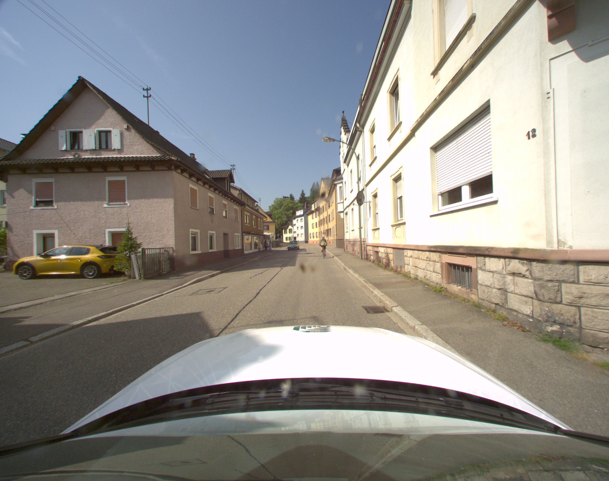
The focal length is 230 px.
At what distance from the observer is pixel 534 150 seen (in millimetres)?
3207

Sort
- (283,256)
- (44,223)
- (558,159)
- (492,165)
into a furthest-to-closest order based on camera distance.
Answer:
(283,256) → (44,223) → (492,165) → (558,159)

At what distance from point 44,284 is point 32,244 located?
5550 millimetres

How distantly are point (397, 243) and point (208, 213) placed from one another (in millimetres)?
12726

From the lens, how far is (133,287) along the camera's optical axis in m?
8.26

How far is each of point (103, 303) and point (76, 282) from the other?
429 cm

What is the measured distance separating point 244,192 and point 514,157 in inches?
1035

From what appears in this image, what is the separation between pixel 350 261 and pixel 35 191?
17129 mm

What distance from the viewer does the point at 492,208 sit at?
3988mm

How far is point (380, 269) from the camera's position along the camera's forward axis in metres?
9.72

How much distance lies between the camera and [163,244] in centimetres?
1181

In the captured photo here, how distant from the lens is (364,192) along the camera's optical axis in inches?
551

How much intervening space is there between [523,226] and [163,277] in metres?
12.1

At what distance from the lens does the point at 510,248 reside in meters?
3.59

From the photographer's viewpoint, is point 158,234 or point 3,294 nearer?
point 3,294

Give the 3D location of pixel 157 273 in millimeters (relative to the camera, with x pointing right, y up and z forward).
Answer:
(-7086, -1607, 10696)

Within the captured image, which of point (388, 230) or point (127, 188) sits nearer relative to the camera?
point (388, 230)

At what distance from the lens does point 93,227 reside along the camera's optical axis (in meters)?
11.7

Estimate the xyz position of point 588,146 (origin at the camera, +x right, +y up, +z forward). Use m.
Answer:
(3.50, 1.14, 2.85)

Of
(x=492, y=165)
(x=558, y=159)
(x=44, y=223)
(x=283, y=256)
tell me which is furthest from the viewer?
(x=283, y=256)

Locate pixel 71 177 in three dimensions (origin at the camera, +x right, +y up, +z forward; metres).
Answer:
(-12.26, 3.13, 11.78)

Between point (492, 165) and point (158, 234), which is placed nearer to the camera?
point (492, 165)

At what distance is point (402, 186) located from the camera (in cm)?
810
